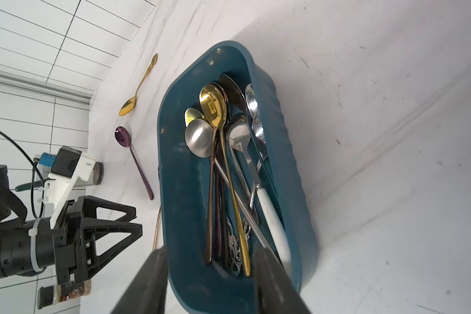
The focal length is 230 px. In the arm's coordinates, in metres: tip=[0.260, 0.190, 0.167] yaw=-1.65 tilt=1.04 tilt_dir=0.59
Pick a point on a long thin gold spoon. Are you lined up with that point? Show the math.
Long thin gold spoon: at (210, 97)
Going straight down, the gripper lands at: (340, 231)
Gap right in the picture ≈ -0.119 m
Gap up in the picture ≈ 0.139 m
Picture right, in the arm's axes = (cos(yaw), sin(yaw)) = (cos(-1.65), sin(-1.65)) = (-0.079, -0.997)
Picture up, in the arm's axes = (-sin(yaw), cos(yaw)) = (0.997, -0.079)
Move = gap right × picture right + gap up × picture up = -0.119 × (-0.079, -0.997) + 0.139 × (0.997, -0.079) = (0.148, 0.108) m
New position = tip + move = (0.260, 0.190) + (0.148, 0.108) = (0.408, 0.298) m
Length of the move = √(0.148² + 0.108²) = 0.183 m
Lined up (within 0.02 m)? 0.183 ≥ 0.02, so no
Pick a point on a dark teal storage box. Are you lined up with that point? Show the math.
Dark teal storage box: at (215, 295)
Going straight down, the gripper lands at: (340, 231)
Gap right in the picture ≈ -0.120 m
Gap up in the picture ≈ -0.068 m
Picture right, in the arm's axes = (cos(yaw), sin(yaw)) = (cos(-1.65), sin(-1.65)) = (-0.079, -0.997)
Picture up, in the arm's axes = (-sin(yaw), cos(yaw)) = (0.997, -0.079)
Move = gap right × picture right + gap up × picture up = -0.120 × (-0.079, -0.997) + (-0.068) × (0.997, -0.079) = (-0.058, 0.125) m
New position = tip + move = (0.260, 0.190) + (-0.058, 0.125) = (0.202, 0.315) m
Length of the move = √((-0.058)² + 0.125²) = 0.138 m
Lined up (within 0.02 m)? 0.138 ≥ 0.02, so no
